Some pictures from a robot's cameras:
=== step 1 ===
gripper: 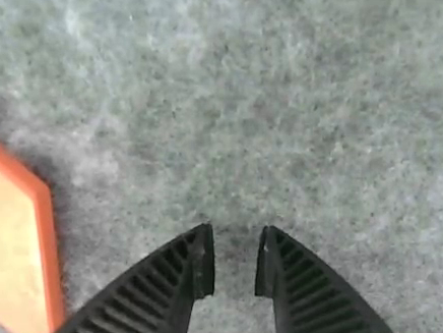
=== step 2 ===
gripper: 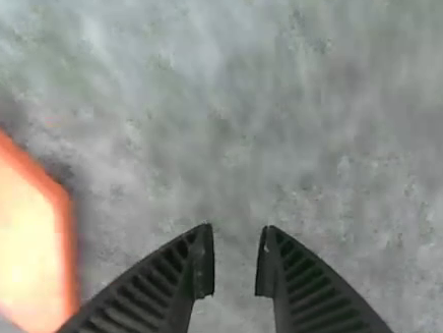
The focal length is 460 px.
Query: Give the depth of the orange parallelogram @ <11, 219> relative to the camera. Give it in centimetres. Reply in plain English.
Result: 11.8cm or so.
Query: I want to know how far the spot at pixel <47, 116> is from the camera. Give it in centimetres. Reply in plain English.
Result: About 12.2cm from the camera.
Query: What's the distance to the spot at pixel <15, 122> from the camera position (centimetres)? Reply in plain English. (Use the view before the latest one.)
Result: Approximately 11.9cm.
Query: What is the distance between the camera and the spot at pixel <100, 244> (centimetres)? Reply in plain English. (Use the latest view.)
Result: The spot at pixel <100, 244> sits about 12.9cm away.
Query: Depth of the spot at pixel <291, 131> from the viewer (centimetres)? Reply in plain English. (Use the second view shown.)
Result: Roughly 12.1cm from the viewpoint.
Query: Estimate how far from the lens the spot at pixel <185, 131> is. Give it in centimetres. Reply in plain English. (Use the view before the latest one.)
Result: The spot at pixel <185, 131> sits about 11.8cm away.
